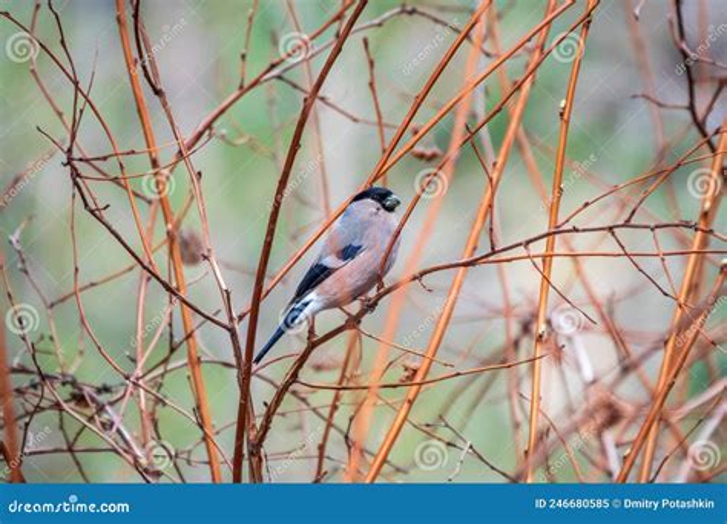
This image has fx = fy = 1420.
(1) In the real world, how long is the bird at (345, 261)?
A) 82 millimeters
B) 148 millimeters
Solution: B)
